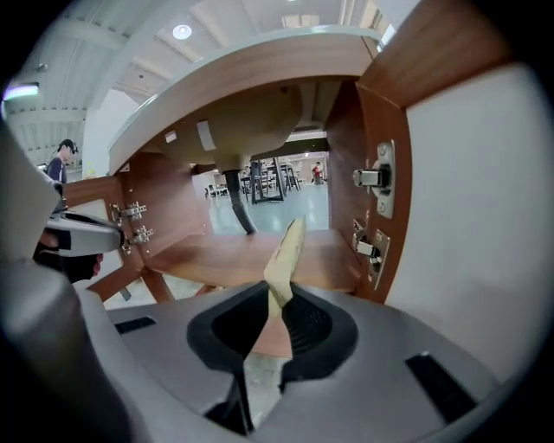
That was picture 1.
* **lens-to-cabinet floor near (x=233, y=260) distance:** 27.3 cm.
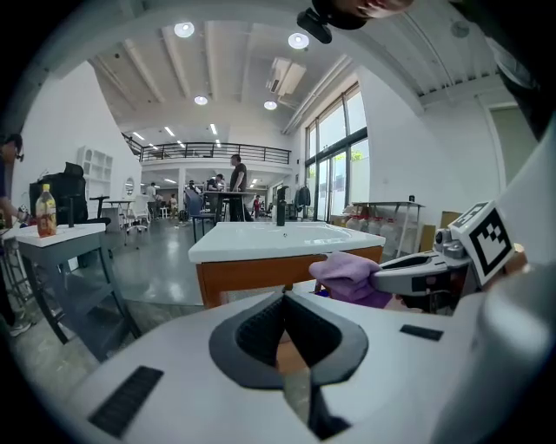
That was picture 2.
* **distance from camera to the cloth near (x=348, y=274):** 16.6 cm.
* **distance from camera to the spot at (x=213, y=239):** 32.6 cm.
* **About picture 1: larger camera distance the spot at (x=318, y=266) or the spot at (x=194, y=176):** The spot at (x=194, y=176).
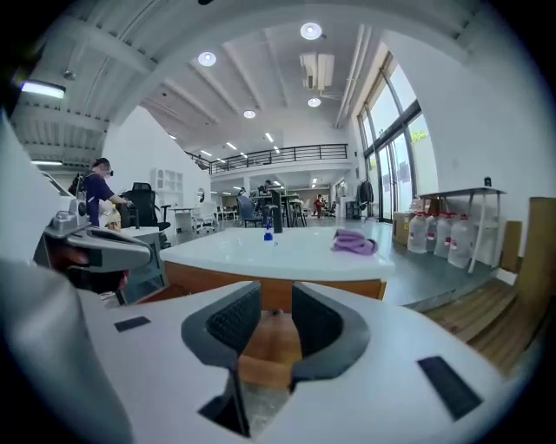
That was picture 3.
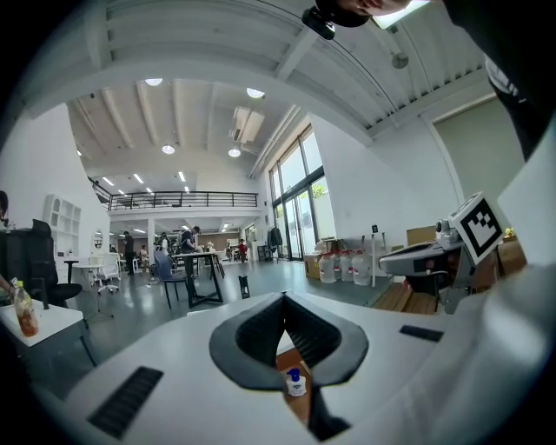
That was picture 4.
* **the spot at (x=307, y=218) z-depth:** 416.5 cm.
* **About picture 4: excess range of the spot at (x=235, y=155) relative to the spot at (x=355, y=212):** 292.6 cm.
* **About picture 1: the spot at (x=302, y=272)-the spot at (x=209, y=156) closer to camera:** The spot at (x=302, y=272).
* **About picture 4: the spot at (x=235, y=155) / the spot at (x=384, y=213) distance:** 584.6 cm.
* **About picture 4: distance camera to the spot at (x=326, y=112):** 132.9 cm.
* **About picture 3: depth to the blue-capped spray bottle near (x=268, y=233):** 43.9 cm.
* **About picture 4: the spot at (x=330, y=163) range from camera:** 279.3 cm.
